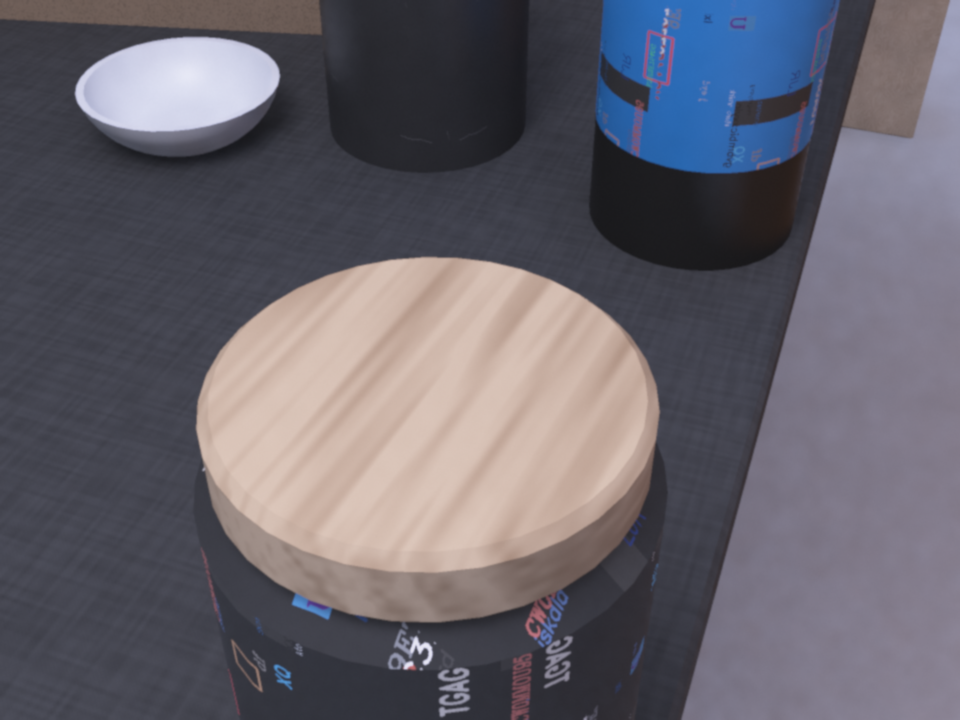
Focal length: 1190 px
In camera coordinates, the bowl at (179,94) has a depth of 507 millimeters.
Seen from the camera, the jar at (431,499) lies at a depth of 171 millimeters.
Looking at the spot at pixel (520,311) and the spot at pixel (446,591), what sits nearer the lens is the spot at pixel (446,591).
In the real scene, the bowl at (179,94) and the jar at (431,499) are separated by 381 millimeters, point to point.
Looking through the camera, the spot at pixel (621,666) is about 199 millimeters away.
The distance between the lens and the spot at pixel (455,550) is 164 millimeters.
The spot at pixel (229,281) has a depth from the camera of 415 millimeters.
